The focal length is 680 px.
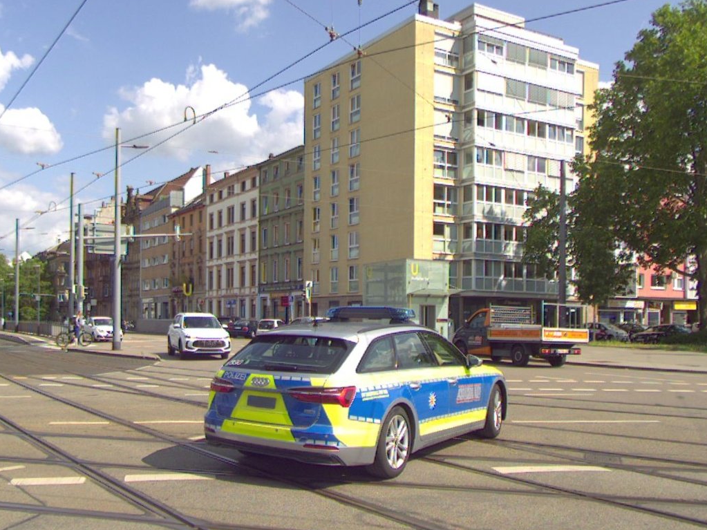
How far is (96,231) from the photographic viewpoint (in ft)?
112

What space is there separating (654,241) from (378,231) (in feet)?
62.7

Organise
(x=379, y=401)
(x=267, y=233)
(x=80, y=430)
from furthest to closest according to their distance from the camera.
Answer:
(x=267, y=233) → (x=80, y=430) → (x=379, y=401)

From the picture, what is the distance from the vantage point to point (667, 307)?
229 feet

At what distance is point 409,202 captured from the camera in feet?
168

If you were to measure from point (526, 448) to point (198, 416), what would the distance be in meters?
3.91

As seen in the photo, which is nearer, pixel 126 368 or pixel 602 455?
pixel 602 455

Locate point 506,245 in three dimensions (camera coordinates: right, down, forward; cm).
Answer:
(1160, -137, 5462)

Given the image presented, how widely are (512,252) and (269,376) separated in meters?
50.6

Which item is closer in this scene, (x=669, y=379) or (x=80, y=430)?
(x=80, y=430)

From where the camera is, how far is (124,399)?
1117 centimetres

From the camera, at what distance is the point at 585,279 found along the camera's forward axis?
40357 millimetres

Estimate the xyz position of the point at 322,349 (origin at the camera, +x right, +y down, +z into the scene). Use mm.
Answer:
(-276, 715, 5916)

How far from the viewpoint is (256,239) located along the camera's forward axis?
71.1 metres

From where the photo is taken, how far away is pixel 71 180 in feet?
120

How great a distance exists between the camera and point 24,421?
8.75 meters

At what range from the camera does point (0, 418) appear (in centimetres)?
901

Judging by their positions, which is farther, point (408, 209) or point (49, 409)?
point (408, 209)

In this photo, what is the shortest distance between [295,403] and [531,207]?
44.6 meters

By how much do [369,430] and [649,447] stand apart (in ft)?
12.4

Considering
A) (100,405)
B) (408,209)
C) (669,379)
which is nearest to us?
(100,405)

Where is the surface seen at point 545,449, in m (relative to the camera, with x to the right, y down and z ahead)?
(2.15, 2.01, 7.90)

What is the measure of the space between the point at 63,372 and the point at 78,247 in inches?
738
